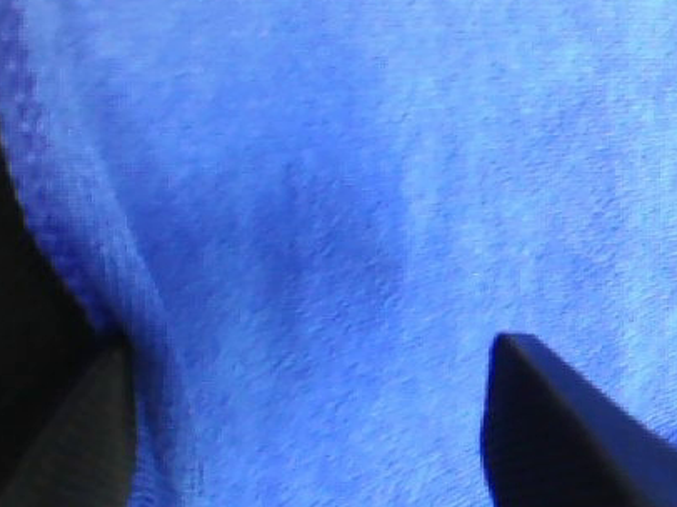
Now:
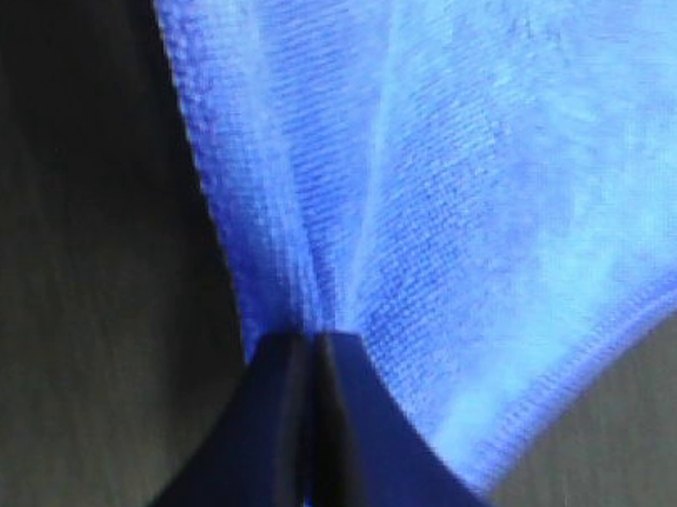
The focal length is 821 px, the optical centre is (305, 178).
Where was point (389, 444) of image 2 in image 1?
on the gripper
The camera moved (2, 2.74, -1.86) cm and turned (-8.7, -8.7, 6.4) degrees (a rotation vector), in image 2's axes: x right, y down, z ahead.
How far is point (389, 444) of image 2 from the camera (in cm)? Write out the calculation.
In image 1: it moves with the camera, so can't triangulate
Estimated depth: about 8.7 cm
